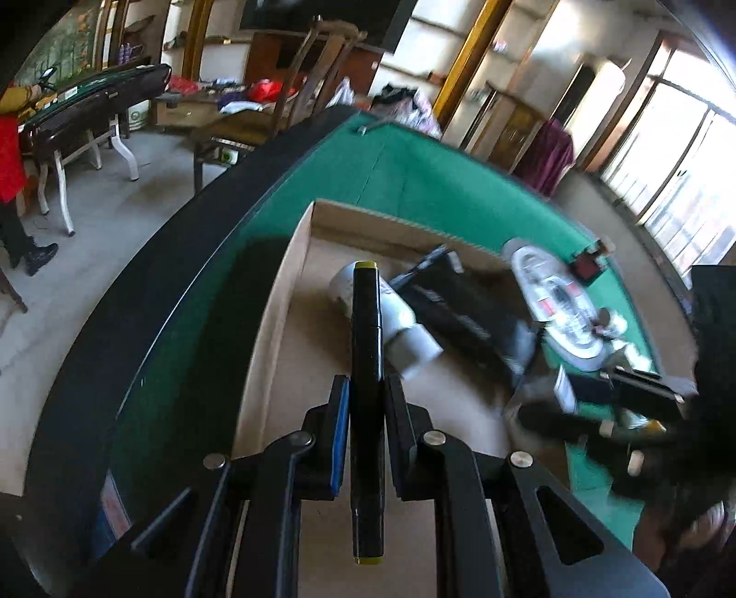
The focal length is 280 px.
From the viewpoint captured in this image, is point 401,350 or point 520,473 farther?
point 401,350

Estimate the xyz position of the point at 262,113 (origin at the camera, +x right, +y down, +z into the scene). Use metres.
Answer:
(-0.494, -0.936, 1.042)

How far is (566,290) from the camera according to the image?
35.8 cm

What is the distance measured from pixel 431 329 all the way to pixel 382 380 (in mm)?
102

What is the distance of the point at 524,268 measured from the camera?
341 mm

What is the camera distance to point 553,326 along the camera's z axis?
291mm

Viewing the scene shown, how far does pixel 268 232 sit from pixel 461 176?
404mm

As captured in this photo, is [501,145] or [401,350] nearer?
[401,350]

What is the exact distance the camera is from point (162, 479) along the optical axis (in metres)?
0.103

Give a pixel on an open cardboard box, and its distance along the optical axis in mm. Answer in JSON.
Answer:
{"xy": [295, 258], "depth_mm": 191}

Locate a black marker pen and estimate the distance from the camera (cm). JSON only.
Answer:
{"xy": [367, 368], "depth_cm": 11.5}

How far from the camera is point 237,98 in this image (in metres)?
1.479

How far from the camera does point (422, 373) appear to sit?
18.9 centimetres

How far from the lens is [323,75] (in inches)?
29.93

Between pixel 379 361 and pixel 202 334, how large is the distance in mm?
120

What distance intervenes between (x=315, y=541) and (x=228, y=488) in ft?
0.287

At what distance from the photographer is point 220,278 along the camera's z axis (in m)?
0.188

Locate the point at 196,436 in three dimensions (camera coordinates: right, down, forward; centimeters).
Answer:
(-9.5, 7.0, 12.5)

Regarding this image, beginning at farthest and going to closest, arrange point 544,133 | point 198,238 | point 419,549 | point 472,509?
point 544,133 > point 198,238 > point 419,549 > point 472,509
